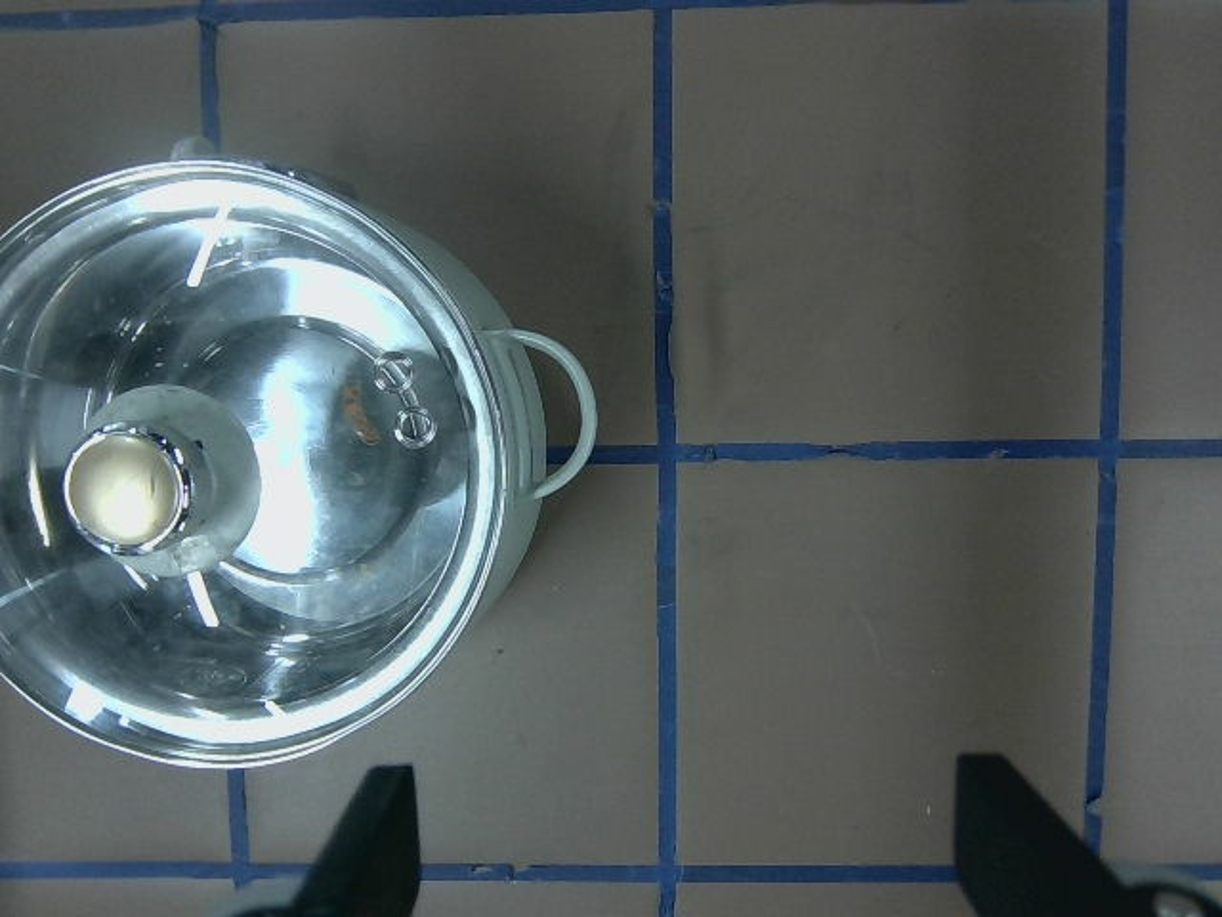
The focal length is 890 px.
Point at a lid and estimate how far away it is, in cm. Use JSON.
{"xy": [249, 459], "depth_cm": 32.3}
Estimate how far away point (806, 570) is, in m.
0.482
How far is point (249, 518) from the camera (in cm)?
32.5
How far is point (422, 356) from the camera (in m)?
0.424
